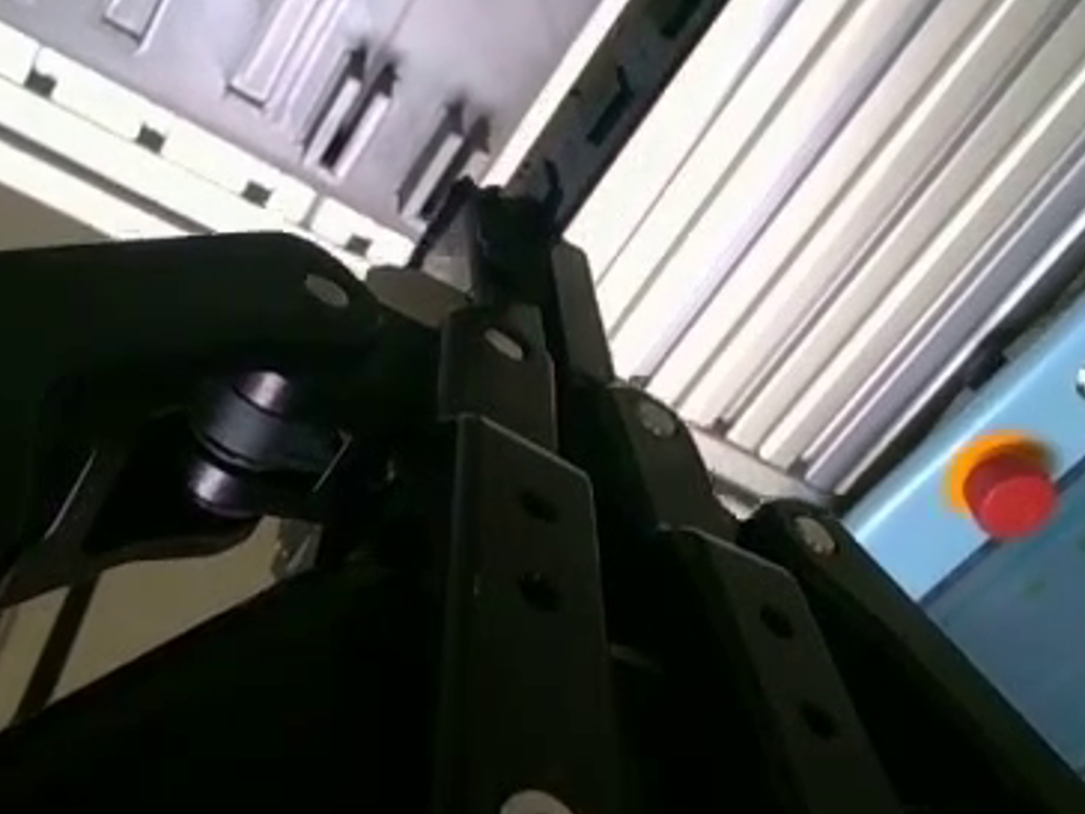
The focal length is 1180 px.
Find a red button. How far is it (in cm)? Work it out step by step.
Pixel: (1006, 490)
Edges: (992, 457), (1029, 531)
Size in pixels = √((1029 − 992)² + (531 − 457)²) = 83 px
Real size ≈ 2.9 cm
Distance from the camera = focal length × real size / size in pixels = 1180 × 2.9 / 83 = 41.2 cm
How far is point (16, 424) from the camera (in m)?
0.078
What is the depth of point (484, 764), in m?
0.065
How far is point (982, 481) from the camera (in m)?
0.412
